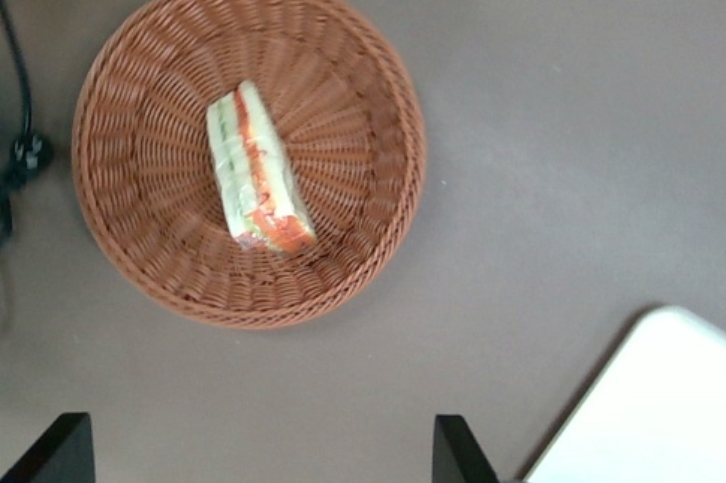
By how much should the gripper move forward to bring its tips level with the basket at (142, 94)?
15 inches
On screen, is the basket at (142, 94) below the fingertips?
no
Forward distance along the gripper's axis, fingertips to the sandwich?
11 inches
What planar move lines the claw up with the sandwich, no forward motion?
1 inch to the left, 2 inches up
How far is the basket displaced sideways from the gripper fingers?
5 inches to the left
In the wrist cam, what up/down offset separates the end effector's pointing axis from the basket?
5 inches up
